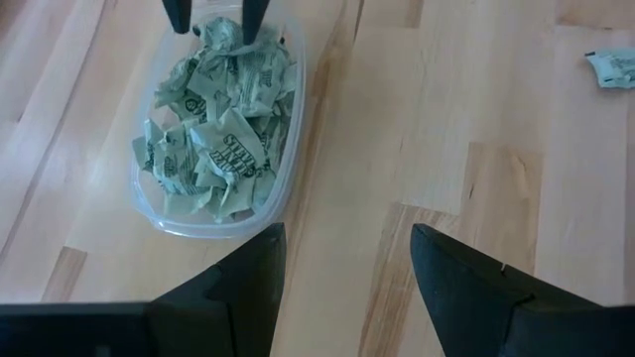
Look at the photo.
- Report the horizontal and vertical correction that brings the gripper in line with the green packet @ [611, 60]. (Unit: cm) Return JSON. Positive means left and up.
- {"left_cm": -16.9, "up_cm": 5.8}
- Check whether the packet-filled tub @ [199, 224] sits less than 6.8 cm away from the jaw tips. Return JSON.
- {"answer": false}
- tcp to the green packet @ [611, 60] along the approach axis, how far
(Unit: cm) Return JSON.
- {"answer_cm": 11.4}
